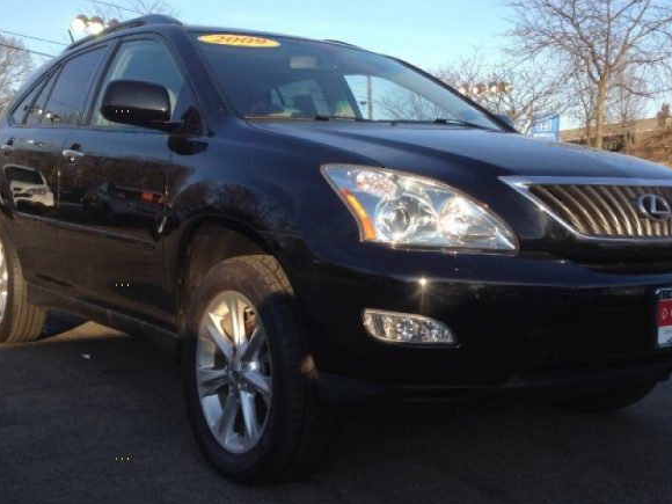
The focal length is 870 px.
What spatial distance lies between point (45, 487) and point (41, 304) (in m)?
1.90

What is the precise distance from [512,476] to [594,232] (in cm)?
99

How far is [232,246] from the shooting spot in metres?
3.29

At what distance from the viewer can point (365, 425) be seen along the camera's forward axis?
370 cm

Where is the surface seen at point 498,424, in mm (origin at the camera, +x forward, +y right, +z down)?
(3787, 707, 749)

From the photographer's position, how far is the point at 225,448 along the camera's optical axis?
315 centimetres

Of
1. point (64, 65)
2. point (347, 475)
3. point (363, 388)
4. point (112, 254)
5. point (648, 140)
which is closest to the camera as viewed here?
point (363, 388)

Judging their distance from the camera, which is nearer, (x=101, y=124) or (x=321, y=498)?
(x=321, y=498)

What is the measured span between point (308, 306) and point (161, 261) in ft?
3.32

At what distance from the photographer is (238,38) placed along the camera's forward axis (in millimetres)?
4049

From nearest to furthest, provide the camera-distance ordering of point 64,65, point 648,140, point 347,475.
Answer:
point 347,475
point 64,65
point 648,140

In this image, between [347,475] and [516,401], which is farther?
[347,475]

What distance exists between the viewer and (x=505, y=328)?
2.56m

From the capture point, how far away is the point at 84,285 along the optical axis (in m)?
4.23

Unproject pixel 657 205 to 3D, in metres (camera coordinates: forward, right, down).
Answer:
(3.00, 1.12, -0.16)

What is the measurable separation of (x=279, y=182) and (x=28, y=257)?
2449 millimetres

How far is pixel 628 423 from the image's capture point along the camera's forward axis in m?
3.86

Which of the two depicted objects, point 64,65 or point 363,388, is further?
point 64,65

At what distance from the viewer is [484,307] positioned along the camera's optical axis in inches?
100

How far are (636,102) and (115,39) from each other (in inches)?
1033

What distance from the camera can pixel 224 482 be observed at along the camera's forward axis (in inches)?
123

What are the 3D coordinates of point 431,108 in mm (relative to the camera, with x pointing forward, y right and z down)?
(4299, 476, -715)

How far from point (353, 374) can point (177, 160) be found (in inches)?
51.1
